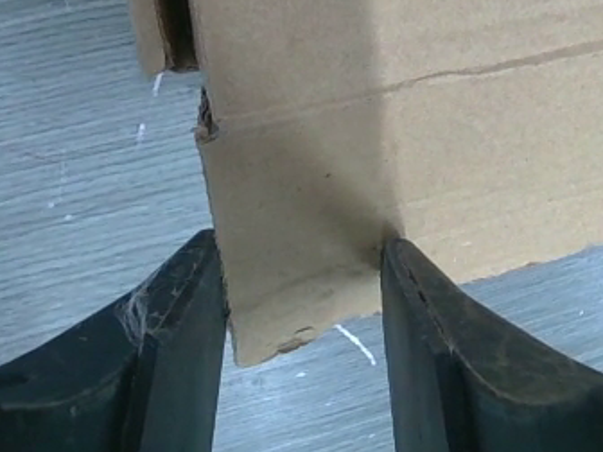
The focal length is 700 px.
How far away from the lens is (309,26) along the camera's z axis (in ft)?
0.378

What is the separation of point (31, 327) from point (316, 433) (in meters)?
0.127

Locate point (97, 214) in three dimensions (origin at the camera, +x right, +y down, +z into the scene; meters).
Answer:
(-0.062, -0.004, 0.215)

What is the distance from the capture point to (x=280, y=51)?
0.382 ft

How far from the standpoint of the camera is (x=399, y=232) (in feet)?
0.470

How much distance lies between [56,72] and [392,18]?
10.7 centimetres

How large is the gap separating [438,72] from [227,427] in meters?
0.197

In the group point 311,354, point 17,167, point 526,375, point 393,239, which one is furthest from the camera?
point 311,354

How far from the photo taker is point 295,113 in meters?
0.123

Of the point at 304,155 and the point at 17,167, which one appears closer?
the point at 304,155

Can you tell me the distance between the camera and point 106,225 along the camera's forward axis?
0.714ft

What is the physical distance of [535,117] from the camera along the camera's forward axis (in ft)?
0.442

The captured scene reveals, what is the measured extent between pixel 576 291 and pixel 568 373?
235mm

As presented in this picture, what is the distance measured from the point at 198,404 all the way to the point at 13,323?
140 mm

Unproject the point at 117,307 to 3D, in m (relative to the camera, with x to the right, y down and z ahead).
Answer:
(-0.026, 0.011, 0.102)

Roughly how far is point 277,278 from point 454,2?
0.062m

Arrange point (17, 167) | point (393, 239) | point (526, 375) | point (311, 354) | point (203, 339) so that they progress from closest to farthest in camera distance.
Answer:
point (526, 375), point (203, 339), point (393, 239), point (17, 167), point (311, 354)

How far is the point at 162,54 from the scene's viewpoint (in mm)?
117

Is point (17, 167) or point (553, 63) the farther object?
point (17, 167)

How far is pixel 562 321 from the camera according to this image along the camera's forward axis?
0.302 m

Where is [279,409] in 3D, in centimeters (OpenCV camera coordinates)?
(-0.9, 7.2, 28.5)

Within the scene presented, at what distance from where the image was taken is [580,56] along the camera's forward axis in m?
0.130

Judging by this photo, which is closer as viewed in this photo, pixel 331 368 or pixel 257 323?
pixel 257 323
